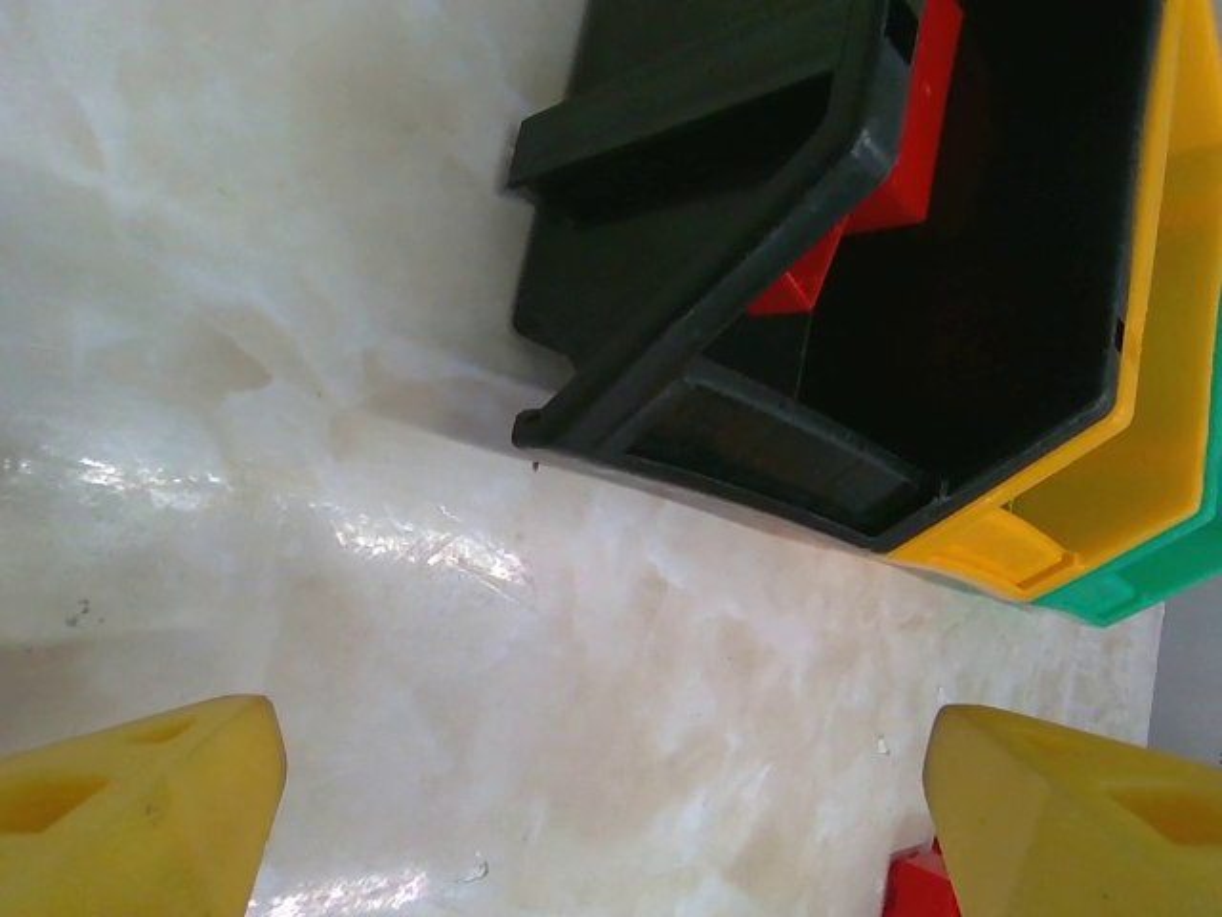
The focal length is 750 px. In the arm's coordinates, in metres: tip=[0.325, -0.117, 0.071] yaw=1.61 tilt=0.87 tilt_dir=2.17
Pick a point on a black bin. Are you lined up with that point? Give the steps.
Black bin: at (764, 268)
Going straight down, the gripper lands at: (376, 646)
Error right in the image: about 0.019 m
Error up in the image: about 0.059 m
Image right, in the arm's axes = (cos(yaw), sin(yaw)) = (cos(1.61), sin(1.61)) = (-0.039, 0.999)
Image up, in the arm's axes = (-sin(yaw), cos(yaw)) = (-0.999, -0.039)
Move = error right * image right + error up * image up = 0.019 * (-0.039, 0.999) + 0.059 * (-0.999, -0.039) = (-0.060, 0.017) m
Target = tip + move = (0.325, -0.117) + (-0.060, 0.017) = (0.265, -0.100) m
Length of the move = sqrt((-0.060)^2 + 0.017^2) = 0.062 m
Lined up (within 0.02 m)? 0.062 >= 0.02, so no
